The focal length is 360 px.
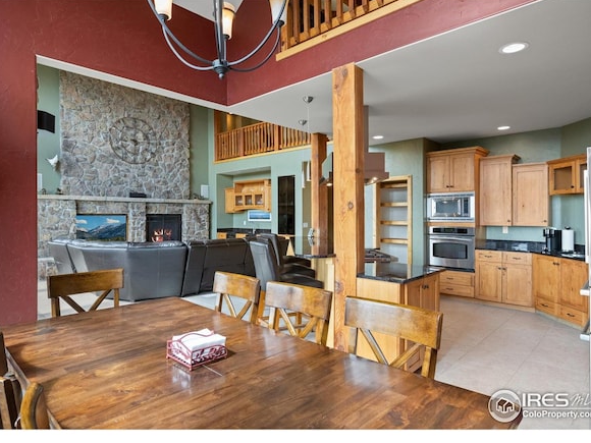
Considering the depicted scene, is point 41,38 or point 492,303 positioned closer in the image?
point 41,38

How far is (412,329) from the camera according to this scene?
1440 millimetres

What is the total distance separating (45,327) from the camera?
1746 mm

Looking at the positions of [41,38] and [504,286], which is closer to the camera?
[41,38]

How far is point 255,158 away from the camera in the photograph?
8857 millimetres

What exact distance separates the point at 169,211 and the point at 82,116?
9.82 ft

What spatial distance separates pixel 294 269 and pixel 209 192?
23.1 feet

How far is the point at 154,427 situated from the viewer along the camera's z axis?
3.08ft

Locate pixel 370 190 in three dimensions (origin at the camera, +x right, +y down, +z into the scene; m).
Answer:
(1.32, -0.54, 6.35)

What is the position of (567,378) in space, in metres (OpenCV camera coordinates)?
(2.16, 1.25, 2.89)

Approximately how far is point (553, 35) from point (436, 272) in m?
1.94

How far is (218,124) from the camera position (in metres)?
10.4

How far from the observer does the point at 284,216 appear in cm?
854

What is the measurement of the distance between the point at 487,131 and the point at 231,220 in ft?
23.4

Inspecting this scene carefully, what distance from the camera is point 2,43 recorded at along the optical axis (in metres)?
2.55

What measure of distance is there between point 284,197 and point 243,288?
6401mm

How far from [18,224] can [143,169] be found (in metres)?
7.18

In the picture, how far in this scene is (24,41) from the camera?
8.68 ft

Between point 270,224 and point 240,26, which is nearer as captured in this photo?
point 240,26

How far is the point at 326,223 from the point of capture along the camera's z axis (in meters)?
5.16

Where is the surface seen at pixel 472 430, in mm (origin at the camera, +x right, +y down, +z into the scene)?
(465, 551, 949)

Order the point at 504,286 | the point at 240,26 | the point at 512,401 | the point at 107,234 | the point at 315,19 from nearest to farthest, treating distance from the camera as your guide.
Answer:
the point at 512,401
the point at 315,19
the point at 240,26
the point at 504,286
the point at 107,234

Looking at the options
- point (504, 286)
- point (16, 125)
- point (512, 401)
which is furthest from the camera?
point (504, 286)
